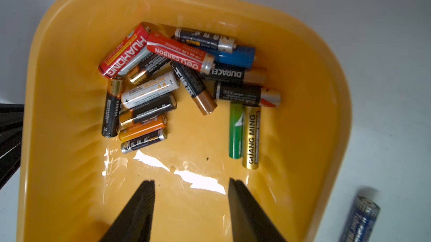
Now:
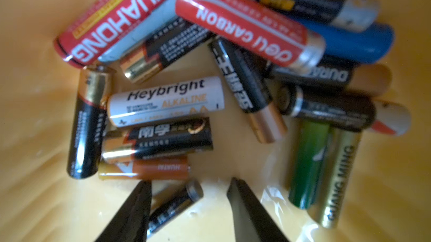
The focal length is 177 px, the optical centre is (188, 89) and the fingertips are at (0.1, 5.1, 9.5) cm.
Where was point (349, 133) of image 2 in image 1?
[250, 107]
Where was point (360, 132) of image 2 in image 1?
[258, 108]
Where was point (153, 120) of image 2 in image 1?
[143, 101]
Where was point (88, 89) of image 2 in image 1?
[111, 88]
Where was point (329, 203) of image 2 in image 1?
[248, 152]
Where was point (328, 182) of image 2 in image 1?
[246, 139]
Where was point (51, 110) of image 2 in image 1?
[94, 99]
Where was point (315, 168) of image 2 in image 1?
[239, 131]
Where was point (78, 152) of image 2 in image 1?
[107, 121]
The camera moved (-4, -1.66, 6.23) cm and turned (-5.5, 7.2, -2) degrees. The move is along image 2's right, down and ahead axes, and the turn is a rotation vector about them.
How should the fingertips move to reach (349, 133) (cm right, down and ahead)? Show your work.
Same point in image 1: (250, 107)
Lens distortion: small
Without the rotation = (250, 107) rotated by (5.5, -7.2, 2) degrees = (225, 91)
Disparity in x = 225 - 349 = -124 px
Pixels from centre = 225 - 188 = 37 px
Depth = (focal length × move right - pixels from centre × move ahead) / disparity = (177 × (-4) - 37 × 6.23) / (-124) = (-708 - 230.51) / (-124) = -938.51 / (-124) = 7.6 cm
Right of the camera = (x - centre x) × depth / focal length = (349 - 188) × 7.6 / 177 = 6.9 cm
Down from the camera = (y - centre y) × depth / focal length = (133 - 89) × 7.6 / 177 = 1.9 cm
From the fingertips = (right, down, depth) - fingertips = (6.9, 1.9, 7.6) - (0.1, 5.1, 9.5) = (6.8, -3.2, -1.9) cm
Between the fingers? no
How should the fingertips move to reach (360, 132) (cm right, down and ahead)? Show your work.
Same point in image 1: (258, 108)
Lens distortion: small
Without the rotation = (258, 108) rotated by (5.5, -7.2, 2) degrees = (233, 92)
Disparity in x = 233 - 360 = -127 px
Pixels from centre = 233 - 188 = 45 px
Depth = (focal length × move right - pixels from centre × move ahead) / disparity = (177 × (-4) - 45 × 6.23) / (-127) = (-708 - 280.35) / (-127) = -988.35 / (-127) = 7.8 cm
Right of the camera = (x - centre x) × depth / focal length = (360 - 188) × 7.8 / 177 = 7.6 cm
Down from the camera = (y - centre y) × depth / focal length = (132 - 89) × 7.8 / 177 = 1.9 cm
From the fingertips = (right, down, depth) - fingertips = (7.6, 1.9, 7.8) - (0.1, 5.1, 9.5) = (7.5, -3.2, -1.7) cm
Between the fingers? no
